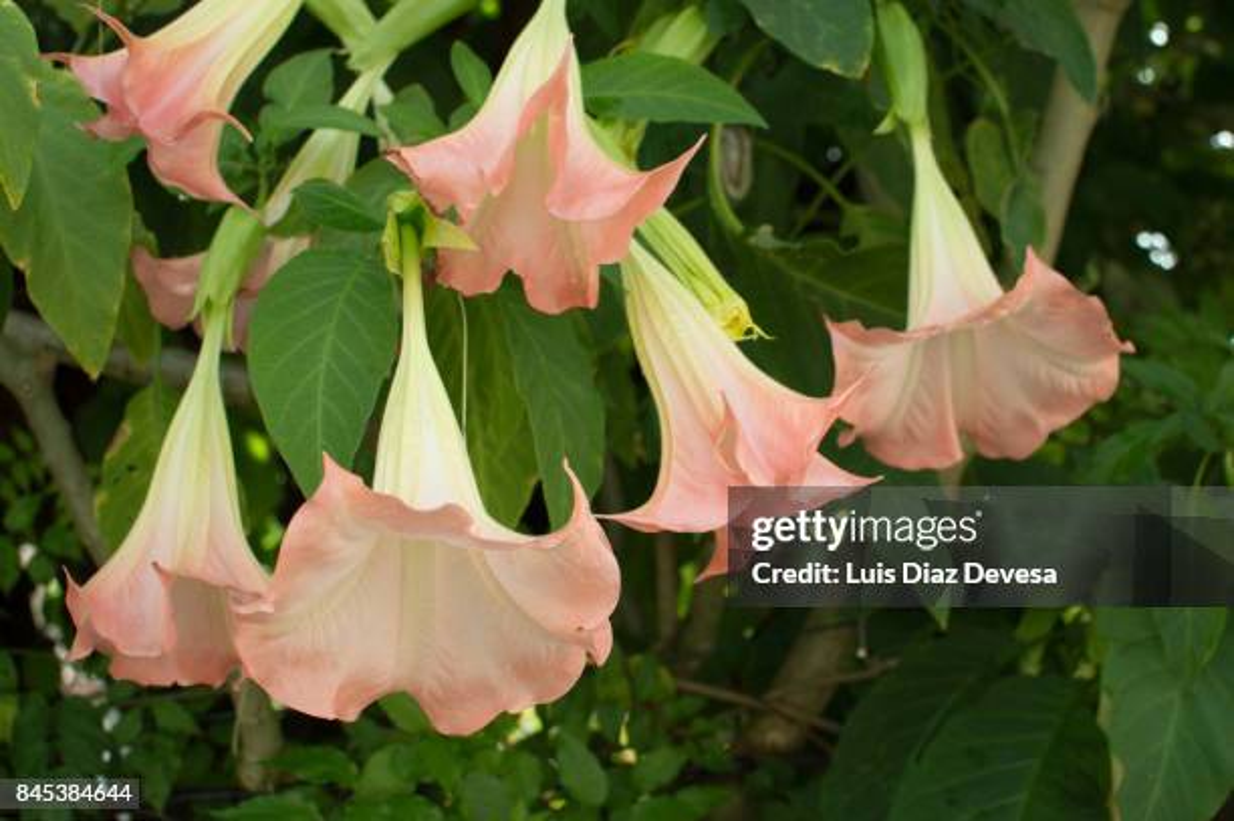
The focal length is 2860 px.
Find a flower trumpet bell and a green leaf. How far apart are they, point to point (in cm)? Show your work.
Flower trumpet bell: at (428, 577), depth ≈ 115.4 cm
Green leaf: at (321, 356), depth ≈ 117.3 cm
Difference in the image plane ≈ 10.1 cm
Depth difference = 117.3 − 115.4 = 1.9 cm
Total distance = √(difference in the image plane² + depth difference²) = √(10.1² + 1.9²) = 10.3 cm
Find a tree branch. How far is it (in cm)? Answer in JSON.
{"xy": [803, 682], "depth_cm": 178.7}
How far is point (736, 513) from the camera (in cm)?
115.5
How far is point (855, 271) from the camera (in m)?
1.492
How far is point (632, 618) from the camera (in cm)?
193.2
